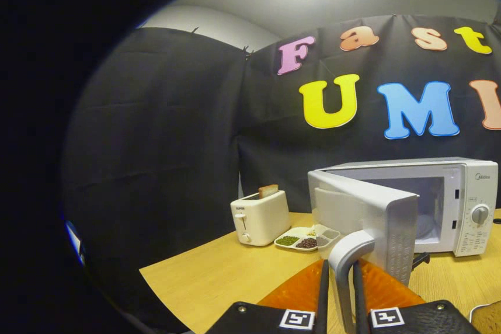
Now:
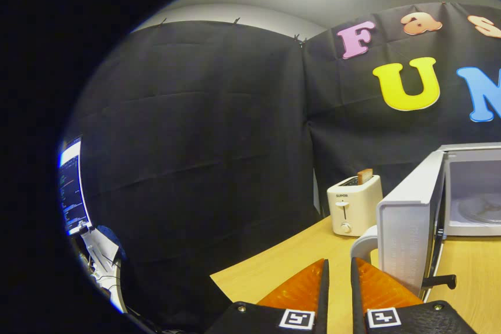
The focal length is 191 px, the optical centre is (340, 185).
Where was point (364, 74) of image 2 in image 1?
[291, 91]
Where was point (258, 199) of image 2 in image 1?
[185, 209]
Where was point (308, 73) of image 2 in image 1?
[244, 87]
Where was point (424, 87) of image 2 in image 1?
[343, 104]
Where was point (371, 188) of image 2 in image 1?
[269, 203]
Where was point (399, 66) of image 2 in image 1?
[324, 83]
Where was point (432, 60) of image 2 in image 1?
[356, 77]
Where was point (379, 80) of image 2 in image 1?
[303, 97]
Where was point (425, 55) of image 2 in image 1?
[352, 72]
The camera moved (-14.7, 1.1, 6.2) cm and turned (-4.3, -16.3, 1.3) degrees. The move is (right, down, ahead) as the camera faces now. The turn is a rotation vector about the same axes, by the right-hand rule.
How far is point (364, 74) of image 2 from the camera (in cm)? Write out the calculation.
In image 1: (291, 91)
Lens distortion: too large to triangulate
Depth by eye ≈ 84.3 cm
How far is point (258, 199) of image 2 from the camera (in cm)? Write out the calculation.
In image 1: (185, 209)
Lens distortion: too large to triangulate
Depth by eye ≈ 84.5 cm
